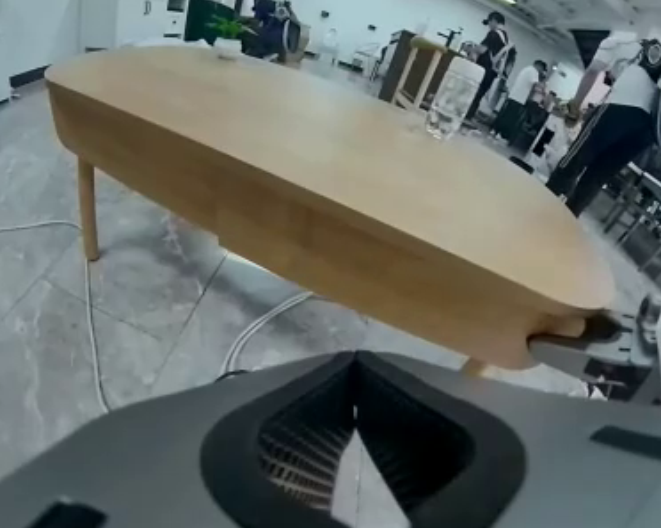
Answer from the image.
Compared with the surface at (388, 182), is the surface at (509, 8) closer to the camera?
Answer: no
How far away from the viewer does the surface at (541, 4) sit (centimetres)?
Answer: about 248.4 cm
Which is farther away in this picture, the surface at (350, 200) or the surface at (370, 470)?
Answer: the surface at (370, 470)
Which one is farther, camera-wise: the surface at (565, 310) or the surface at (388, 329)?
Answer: the surface at (388, 329)
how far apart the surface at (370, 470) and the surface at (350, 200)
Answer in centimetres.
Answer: about 49.8 cm
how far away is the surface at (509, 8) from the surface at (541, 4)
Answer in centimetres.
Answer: about 60.7 cm
